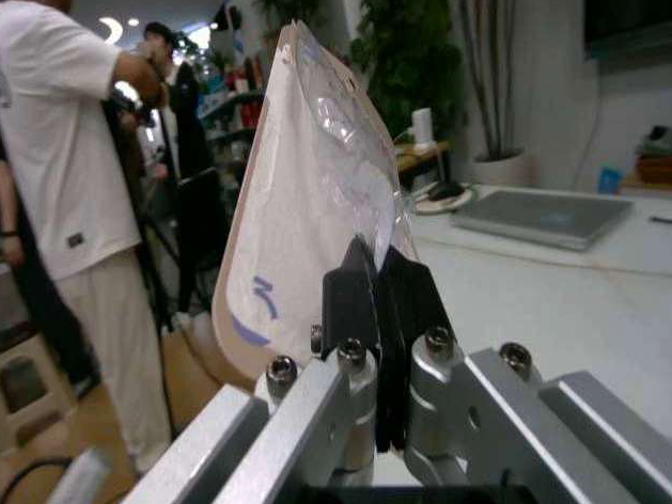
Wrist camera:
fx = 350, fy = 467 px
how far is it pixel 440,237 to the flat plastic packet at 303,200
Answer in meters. That's roughly 0.72 m.
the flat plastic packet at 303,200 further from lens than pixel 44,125 No.
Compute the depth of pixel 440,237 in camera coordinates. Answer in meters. 0.82 m from the camera.
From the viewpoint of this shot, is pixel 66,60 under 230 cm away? Yes.
